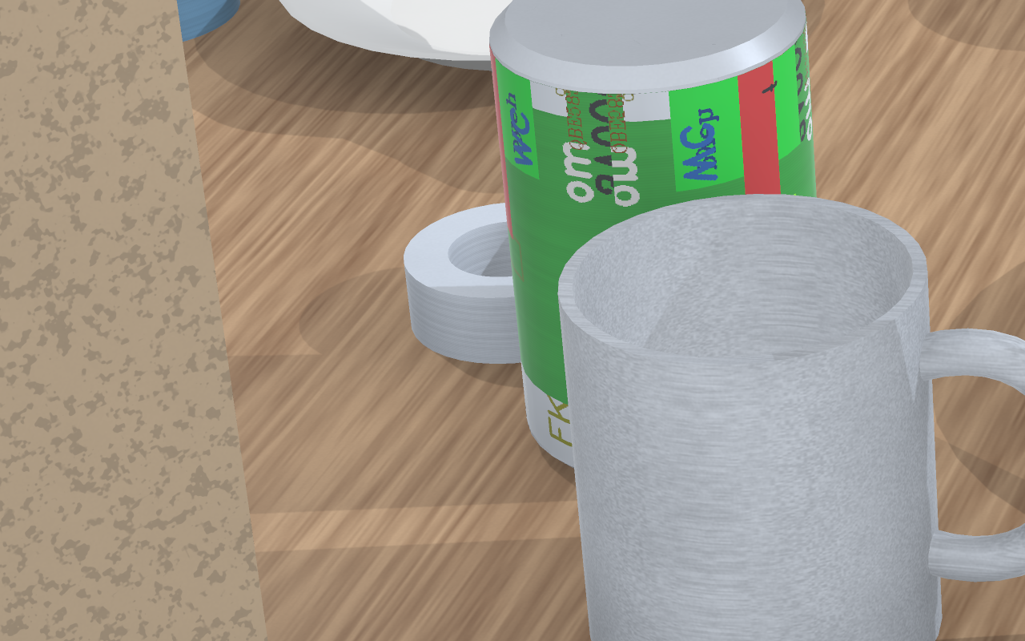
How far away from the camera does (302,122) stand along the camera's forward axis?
3.562 feet

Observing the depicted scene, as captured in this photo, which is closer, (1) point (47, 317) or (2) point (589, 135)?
(1) point (47, 317)

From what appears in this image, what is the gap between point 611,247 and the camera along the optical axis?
80.8 centimetres

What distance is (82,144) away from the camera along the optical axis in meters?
0.713

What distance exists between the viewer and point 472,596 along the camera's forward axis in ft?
2.770

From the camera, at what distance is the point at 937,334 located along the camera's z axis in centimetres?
77.7

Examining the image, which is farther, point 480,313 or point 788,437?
point 480,313

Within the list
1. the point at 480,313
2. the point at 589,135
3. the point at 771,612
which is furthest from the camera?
the point at 480,313

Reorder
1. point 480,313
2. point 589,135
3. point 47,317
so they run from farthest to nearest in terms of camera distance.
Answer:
1. point 480,313
2. point 589,135
3. point 47,317

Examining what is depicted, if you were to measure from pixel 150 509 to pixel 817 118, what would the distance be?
358 mm

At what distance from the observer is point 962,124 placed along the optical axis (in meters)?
1.044

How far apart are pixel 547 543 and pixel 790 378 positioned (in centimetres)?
12.6

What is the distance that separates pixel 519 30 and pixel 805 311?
9.5 cm

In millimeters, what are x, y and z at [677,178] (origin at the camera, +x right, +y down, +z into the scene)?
(38, -32, 837)

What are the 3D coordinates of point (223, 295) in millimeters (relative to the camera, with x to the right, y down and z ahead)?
(-78, -7, 991)

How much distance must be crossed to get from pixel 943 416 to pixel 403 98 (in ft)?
0.840

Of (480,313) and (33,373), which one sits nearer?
(33,373)

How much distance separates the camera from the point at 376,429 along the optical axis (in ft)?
3.011

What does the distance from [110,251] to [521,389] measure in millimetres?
222

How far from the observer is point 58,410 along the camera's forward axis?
0.733 m

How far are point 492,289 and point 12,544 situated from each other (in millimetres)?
226

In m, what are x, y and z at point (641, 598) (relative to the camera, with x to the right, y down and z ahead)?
(0.027, 0.060, 0.789)

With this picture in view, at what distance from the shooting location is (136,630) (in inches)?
29.99
